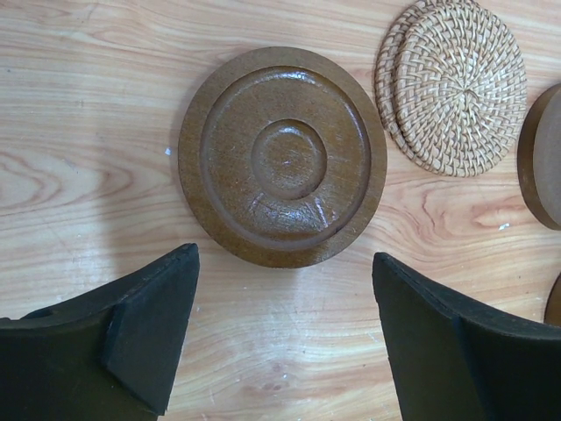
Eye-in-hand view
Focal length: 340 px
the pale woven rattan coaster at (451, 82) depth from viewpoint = 0.20 m.
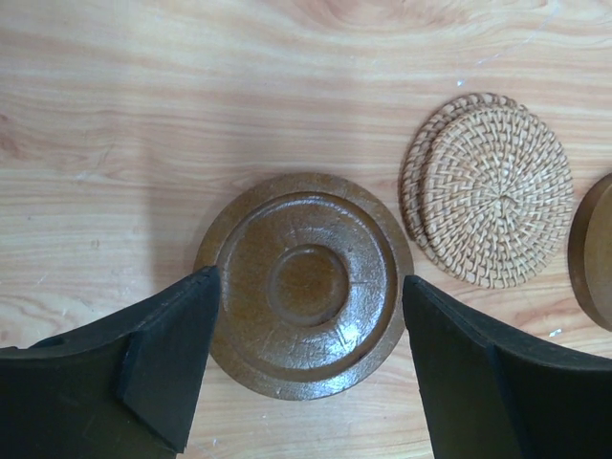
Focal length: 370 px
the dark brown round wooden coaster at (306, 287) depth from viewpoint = 0.18 m.
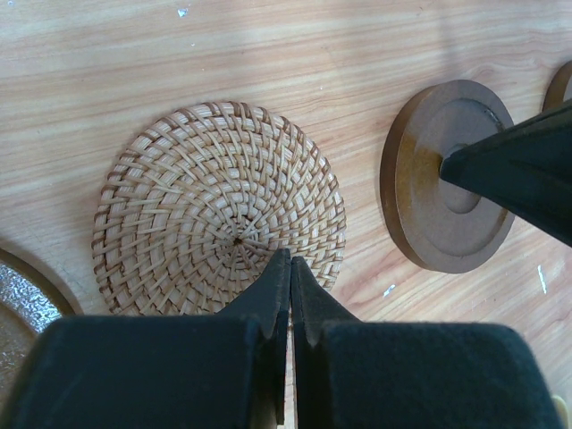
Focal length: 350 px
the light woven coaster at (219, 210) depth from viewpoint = 0.14 m.
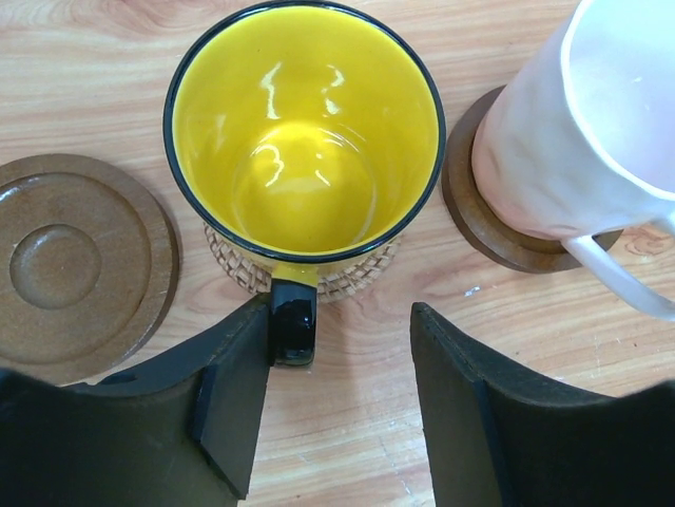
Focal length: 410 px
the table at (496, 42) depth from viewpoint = 0.25 m.
